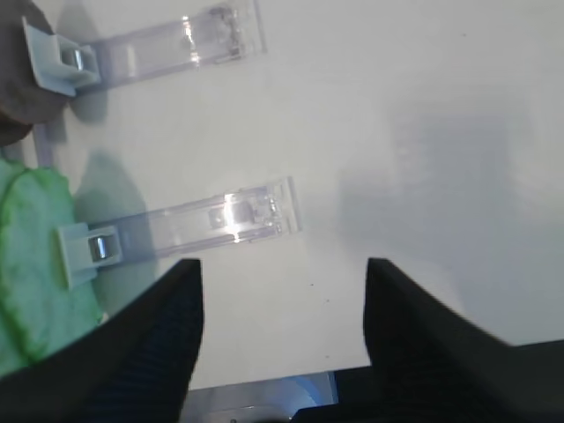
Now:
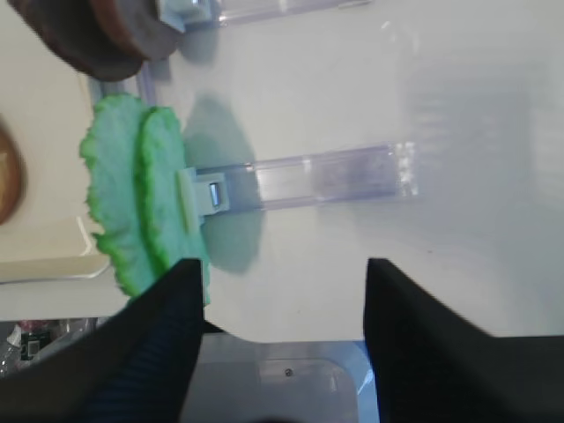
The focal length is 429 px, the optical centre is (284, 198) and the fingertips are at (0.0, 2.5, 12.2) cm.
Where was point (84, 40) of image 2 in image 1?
out of view
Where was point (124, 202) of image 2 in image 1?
out of view
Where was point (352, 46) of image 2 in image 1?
[231, 97]
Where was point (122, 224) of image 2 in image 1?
out of view
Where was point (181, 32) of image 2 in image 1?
[71, 95]
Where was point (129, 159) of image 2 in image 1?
out of view
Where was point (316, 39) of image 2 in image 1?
[197, 94]
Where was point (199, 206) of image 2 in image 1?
[72, 261]
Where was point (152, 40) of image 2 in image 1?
[28, 106]
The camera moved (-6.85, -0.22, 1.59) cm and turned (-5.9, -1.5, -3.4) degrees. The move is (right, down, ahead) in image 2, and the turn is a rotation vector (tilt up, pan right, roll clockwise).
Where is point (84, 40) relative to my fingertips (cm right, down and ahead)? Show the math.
Same point in image 1: out of view, so can't triangulate
Depth by eye ≈ 22.6 cm
Right of the camera ≈ -10.4 cm
Down from the camera ≈ -8.2 cm
From the fingertips = (right, down, depth) − fingertips = (-10.4, -8.2, 22.6) − (0.0, 2.5, 12.2) = (-10.4, -10.7, 10.4) cm
If I closed now, would that point be between the fingertips? no
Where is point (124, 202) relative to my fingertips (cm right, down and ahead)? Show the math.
Same point in image 1: out of view, so can't triangulate
Depth by eye ≈ 18.5 cm
Right of the camera = (x − centre x) × depth / focal length = (124 − 284) × 18.5 / 429 = -6.9 cm
Down from the camera = (y − centre y) × depth / focal length = (202 − 198) × 18.5 / 429 = 0.2 cm
From the fingertips = (right, down, depth) − fingertips = (-6.9, 0.2, 18.5) − (0.0, 2.5, 12.2) = (-6.9, -2.3, 6.3) cm
If I closed now, would that point be between the fingertips? no
